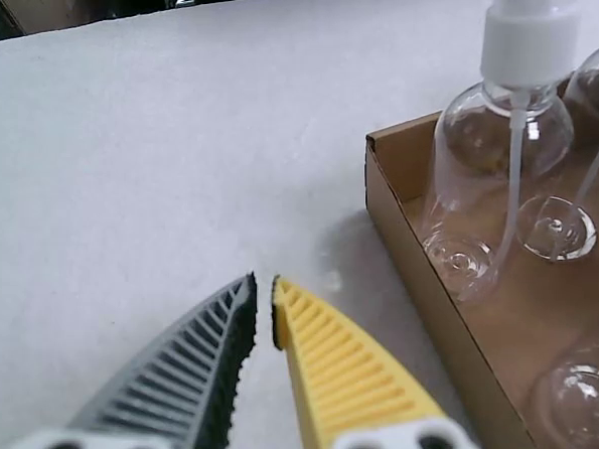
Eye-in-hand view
quick check: the surface at 418,156 or the surface at 244,139 closer to cam?
It looks like the surface at 418,156 is nearer.

Camera-to-surface at 43,315 range?
That's 22.4 cm.

Is the surface at 121,146 in front of the surface at 405,240, as seen from the camera? (yes/no)
No.

Not the pixel distance, the real one: how far is the surface at 431,116 from the surface at 43,315?
Close to 20.9 cm.

More than 50 cm between the camera and the surface at 431,116? (yes/no)
No.

Say the depth of the surface at 60,323.
Close to 22.1 cm.

